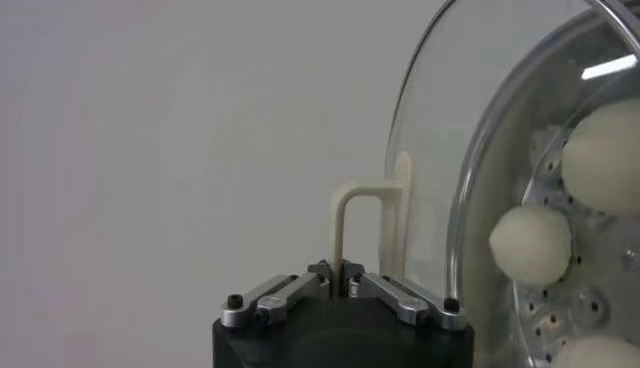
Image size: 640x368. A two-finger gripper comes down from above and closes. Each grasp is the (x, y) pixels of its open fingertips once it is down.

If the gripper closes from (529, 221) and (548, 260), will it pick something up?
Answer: No

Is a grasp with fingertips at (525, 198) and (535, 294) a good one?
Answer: Yes

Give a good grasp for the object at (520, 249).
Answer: [[522, 200], [552, 292]]

